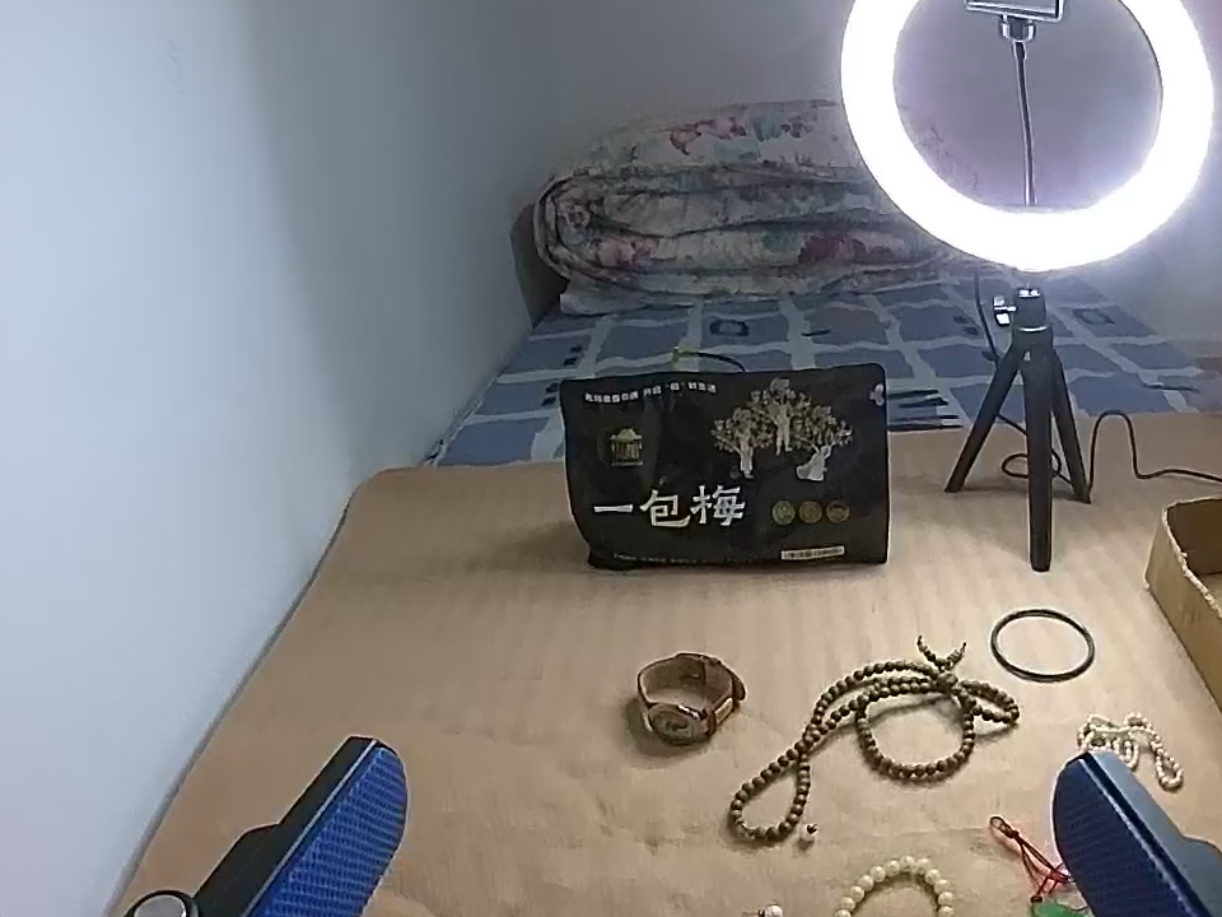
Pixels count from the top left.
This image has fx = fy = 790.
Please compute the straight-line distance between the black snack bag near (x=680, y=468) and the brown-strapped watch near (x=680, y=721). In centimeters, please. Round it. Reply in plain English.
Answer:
The segment joining the black snack bag near (x=680, y=468) and the brown-strapped watch near (x=680, y=721) has a length of 20 centimetres.
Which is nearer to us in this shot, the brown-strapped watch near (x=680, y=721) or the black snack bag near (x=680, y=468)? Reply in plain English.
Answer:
Depth-wise, of the brown-strapped watch near (x=680, y=721) and the black snack bag near (x=680, y=468), the nearer is the brown-strapped watch.
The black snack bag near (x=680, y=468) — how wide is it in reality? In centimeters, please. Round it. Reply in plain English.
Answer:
For the black snack bag near (x=680, y=468), the width is 14 centimetres.
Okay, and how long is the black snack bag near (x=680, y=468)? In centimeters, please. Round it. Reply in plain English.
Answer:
The longest measurement of the black snack bag near (x=680, y=468) is around 24 centimetres.
